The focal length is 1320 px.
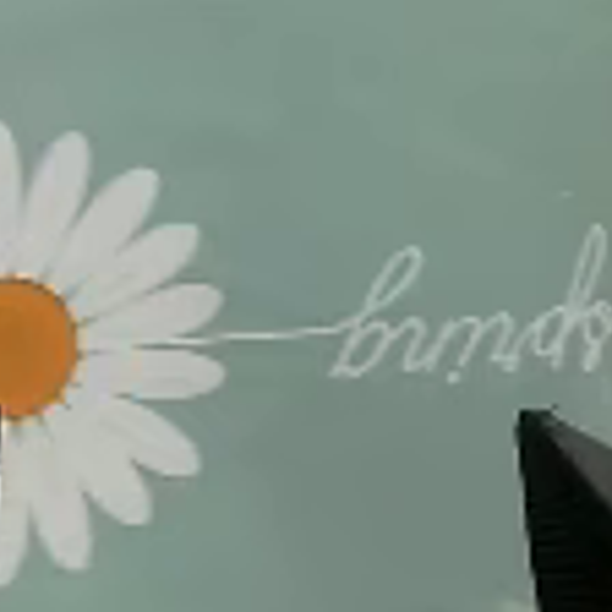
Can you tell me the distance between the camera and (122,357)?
13.83 inches

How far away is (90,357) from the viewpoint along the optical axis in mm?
348

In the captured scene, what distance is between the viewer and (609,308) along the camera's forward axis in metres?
0.41

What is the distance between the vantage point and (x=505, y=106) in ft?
1.29

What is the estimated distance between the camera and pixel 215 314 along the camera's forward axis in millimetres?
361

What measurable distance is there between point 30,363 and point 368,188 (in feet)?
0.36

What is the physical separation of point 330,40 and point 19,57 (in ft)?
0.29

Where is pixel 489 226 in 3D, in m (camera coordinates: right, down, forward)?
(0.055, -0.024, 0.393)

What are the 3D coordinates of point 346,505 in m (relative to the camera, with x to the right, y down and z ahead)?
(0.012, 0.057, 0.377)

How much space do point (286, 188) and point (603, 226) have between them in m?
0.11

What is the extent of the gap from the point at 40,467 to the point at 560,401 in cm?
15.9

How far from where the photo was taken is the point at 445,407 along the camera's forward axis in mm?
389

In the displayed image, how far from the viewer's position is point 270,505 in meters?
0.37

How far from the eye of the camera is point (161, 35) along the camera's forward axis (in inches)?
13.91

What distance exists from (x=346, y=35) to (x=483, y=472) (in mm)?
135

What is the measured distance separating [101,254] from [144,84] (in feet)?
0.16

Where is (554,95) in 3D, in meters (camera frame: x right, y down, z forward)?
(0.076, -0.064, 0.401)

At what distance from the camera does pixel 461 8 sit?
38.8 cm
